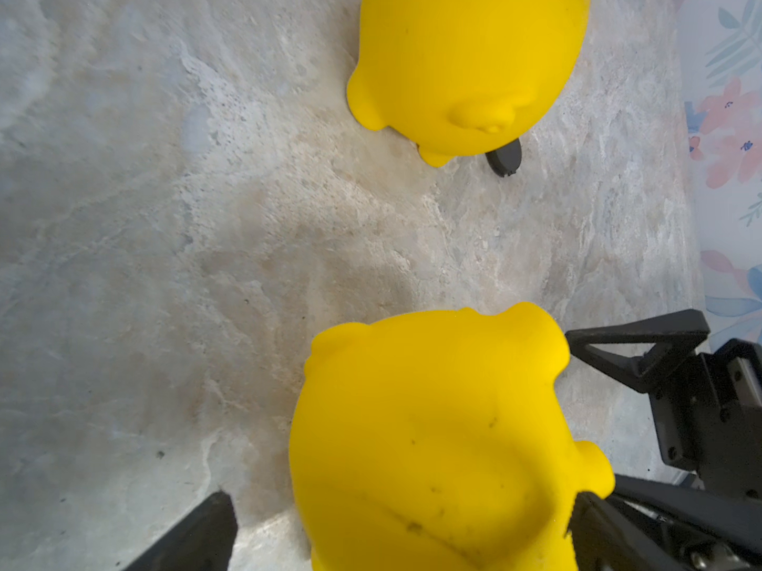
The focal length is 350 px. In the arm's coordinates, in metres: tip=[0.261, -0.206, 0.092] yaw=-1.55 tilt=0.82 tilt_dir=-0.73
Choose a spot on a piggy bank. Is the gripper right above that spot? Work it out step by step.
Piggy bank: pixel (466, 52)
Where the gripper would land: (405, 505)
Offset right in the image: about 0.032 m
Offset up in the image: about 0.142 m
Image right, in the arm's axes = (cos(yaw), sin(yaw)) = (cos(-1.55), sin(-1.55)) = (0.021, -1.000)
Image up, in the arm's axes = (-sin(yaw), cos(yaw)) = (1.000, 0.021)
Move = offset right * image right + offset up * image up = 0.032 * (0.021, -1.000) + 0.142 * (1.000, 0.021) = (0.143, -0.029) m
Goal = tip + move = (0.261, -0.206) + (0.143, -0.029) = (0.404, -0.235) m
Distance to move = sqrt(0.143^2 + (-0.029)^2) = 0.146 m
Lined up (within 0.02 m)? 0.146 >= 0.02, so no
